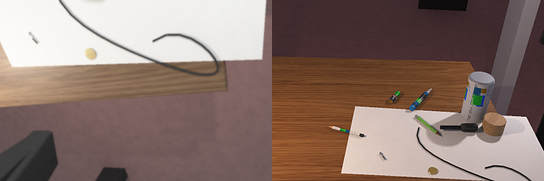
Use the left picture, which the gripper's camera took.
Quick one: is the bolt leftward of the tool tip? Yes.
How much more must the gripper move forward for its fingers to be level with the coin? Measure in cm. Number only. 33.1
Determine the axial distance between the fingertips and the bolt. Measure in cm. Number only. 36.0
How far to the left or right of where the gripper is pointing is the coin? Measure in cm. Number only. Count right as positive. -12.5
